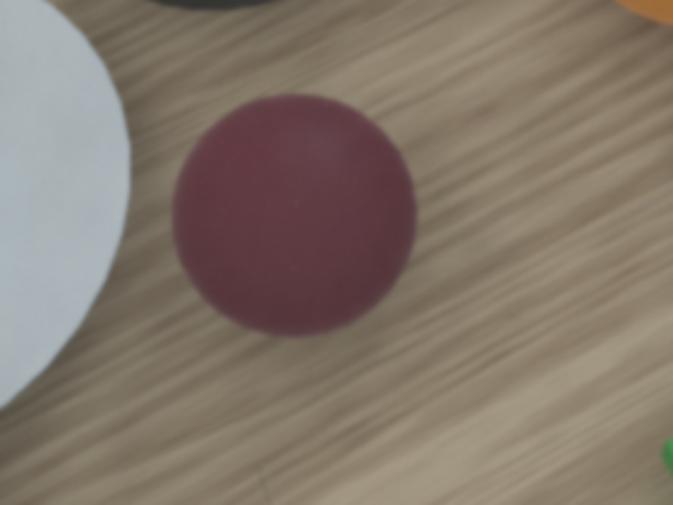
Q1. distance from camera to the spot at pixel x=492, y=214?
A: 23.0 cm B: 42.0 cm
A1. B

Q2. distance from camera to the ball seen at x=293, y=216?
A: 25.6 cm B: 50.2 cm C: 35.8 cm
A2. C

Q3. I'm wondering how far the ball seen at x=293, y=216 is from the spot at pixel x=44, y=341.
A: 2.4 cm B: 4.6 cm C: 8.8 cm D: 16.9 cm
A3. C

Q4. Checking: how far is the spot at pixel x=492, y=214 from the spot at pixel x=669, y=472?
A: 6.2 cm B: 13.3 cm C: 9.0 cm D: 4.2 cm
A4. C

